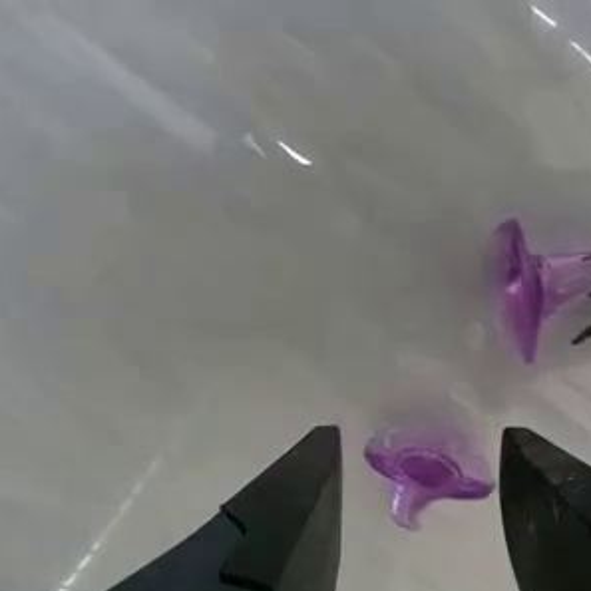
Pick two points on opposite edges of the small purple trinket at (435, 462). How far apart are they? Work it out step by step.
Physical size ≈ 1.7 cm
Edge pixels: (390, 483), (471, 446)
Size in pixels = √((471 − 390)² + (483 − 446)²) = 89 px
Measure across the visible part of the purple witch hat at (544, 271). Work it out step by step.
Physical size ≈ 1.7 cm
Edge pixels: (504, 221), (569, 302)
Size in pixels = √((569 − 504)² + (302 − 221)²) = 104 px
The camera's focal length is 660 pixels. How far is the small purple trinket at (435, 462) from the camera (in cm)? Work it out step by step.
Depth = focal length × physical size ÷ size in pixels = 660 × 1.7 ÷ 89 = 12.6 cm
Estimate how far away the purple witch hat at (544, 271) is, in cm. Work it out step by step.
Depth = focal length × physical size ÷ size in pixels = 660 × 1.7 ÷ 104 = 10.8 cm
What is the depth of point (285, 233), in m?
0.108
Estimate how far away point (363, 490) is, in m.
0.127
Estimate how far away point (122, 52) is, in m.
0.098
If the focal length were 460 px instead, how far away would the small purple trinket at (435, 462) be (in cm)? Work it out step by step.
Depth = focal length × physical size ÷ size in pixels = 460 × 1.7 ÷ 89 = 8.8 cm
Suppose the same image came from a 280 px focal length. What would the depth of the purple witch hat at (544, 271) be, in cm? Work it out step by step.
Depth = focal length × physical size ÷ size in pixels = 280 × 1.7 ÷ 104 = 4.6 cm
